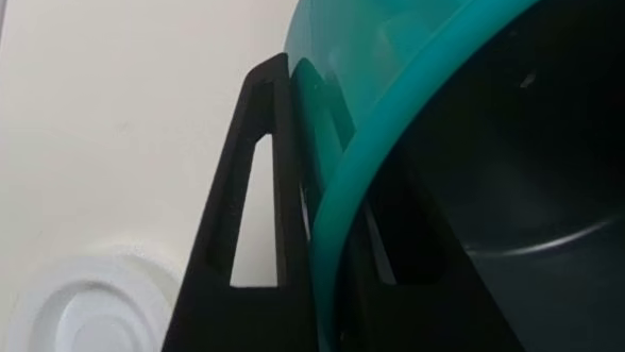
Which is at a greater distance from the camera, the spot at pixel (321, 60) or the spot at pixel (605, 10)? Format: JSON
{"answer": "spot at pixel (605, 10)"}
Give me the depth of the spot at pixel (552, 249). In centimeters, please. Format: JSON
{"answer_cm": 14}
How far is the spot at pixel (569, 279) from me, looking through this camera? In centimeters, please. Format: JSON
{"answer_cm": 13}
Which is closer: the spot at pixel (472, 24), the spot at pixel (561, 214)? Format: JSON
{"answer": "spot at pixel (472, 24)"}
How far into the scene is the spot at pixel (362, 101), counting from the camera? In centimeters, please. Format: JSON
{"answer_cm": 6}
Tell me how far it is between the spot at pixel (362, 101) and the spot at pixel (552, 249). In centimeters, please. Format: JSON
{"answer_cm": 9}
